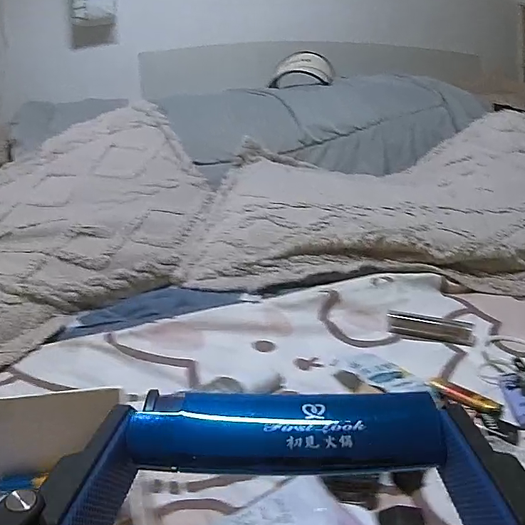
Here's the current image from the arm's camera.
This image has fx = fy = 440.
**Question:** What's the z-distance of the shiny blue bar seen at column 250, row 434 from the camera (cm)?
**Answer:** About 10 cm from the camera.

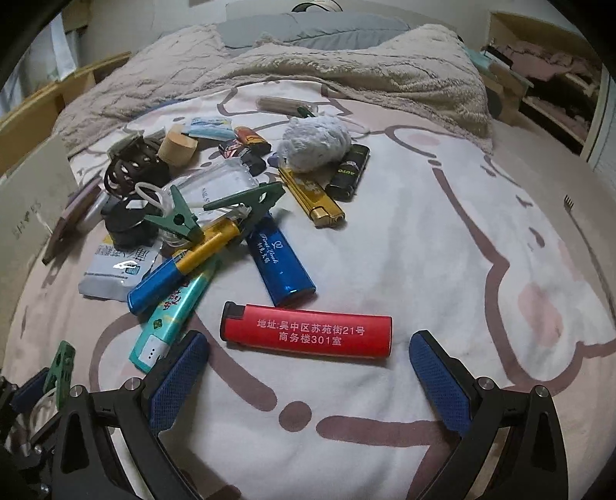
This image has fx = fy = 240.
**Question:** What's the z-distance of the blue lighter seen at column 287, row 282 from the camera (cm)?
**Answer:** About 11 cm from the camera.

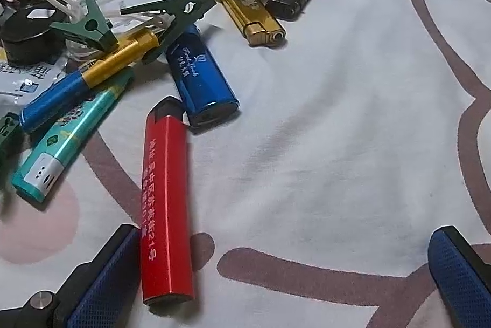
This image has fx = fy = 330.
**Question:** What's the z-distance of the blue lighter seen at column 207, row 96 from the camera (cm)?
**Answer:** About 13 cm from the camera.

